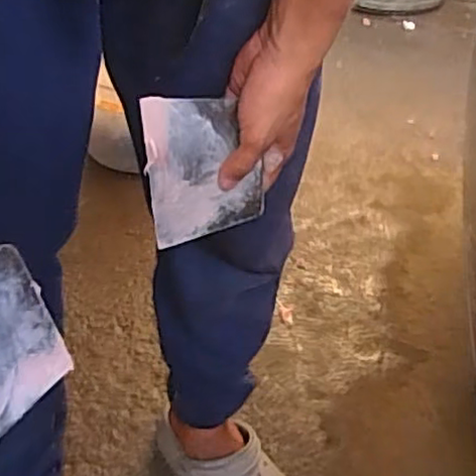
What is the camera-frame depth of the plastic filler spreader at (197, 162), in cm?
56.5
